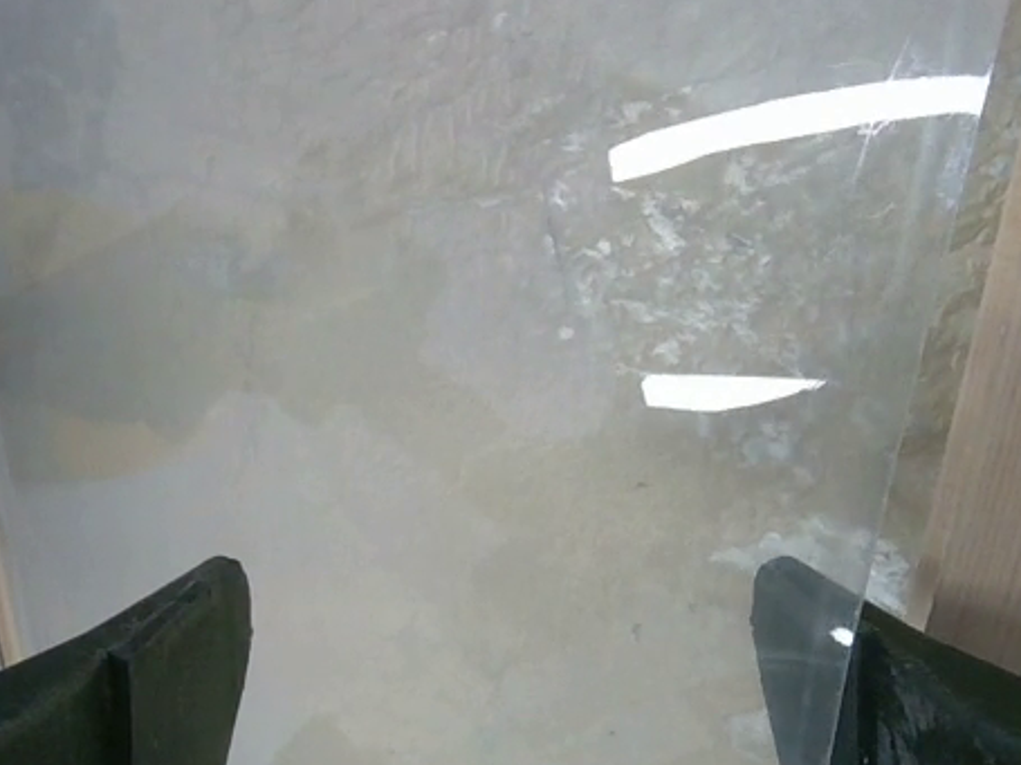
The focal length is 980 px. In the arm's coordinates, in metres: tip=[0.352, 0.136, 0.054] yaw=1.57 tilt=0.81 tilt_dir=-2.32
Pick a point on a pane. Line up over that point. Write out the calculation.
Pane: pixel (443, 351)
Where the gripper would land: (642, 493)
Offset right in the image ≈ -0.046 m
Offset up in the image ≈ 0.020 m
Image right, in the arm's axes = (cos(yaw), sin(yaw)) = (cos(1.57), sin(1.57)) = (0.001, 1.000)
Image up, in the arm's axes = (-sin(yaw), cos(yaw)) = (-1.000, 0.001)
Move = offset right × image right + offset up × image up = -0.046 × (0.001, 1.000) + 0.020 × (-1.000, 0.001) = (-0.020, -0.046) m
Target = tip + move = (0.352, 0.136) + (-0.020, -0.046) = (0.332, 0.090) m
Distance to move = √((-0.020)² + (-0.046)²) = 0.050 m
Lined up to begin with (within 0.02 m)? 0.050 ≥ 0.02, so no
